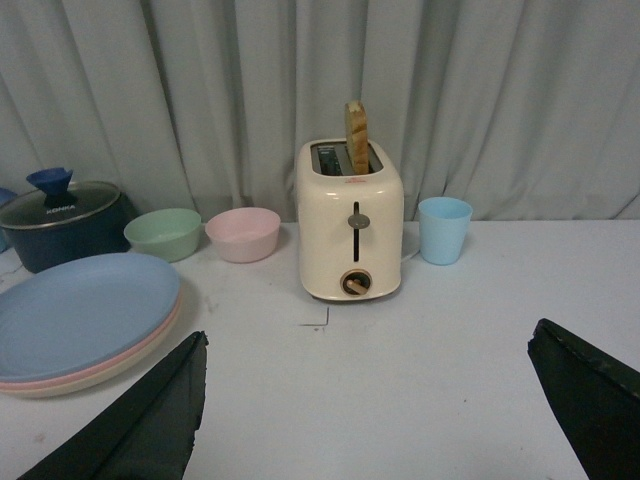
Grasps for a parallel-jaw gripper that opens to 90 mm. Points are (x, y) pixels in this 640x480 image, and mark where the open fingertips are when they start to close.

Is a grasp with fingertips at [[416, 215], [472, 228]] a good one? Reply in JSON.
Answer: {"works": true}

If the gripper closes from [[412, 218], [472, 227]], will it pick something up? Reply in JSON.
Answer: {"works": true}

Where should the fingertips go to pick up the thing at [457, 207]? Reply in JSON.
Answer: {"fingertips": [[411, 219], [473, 228]]}

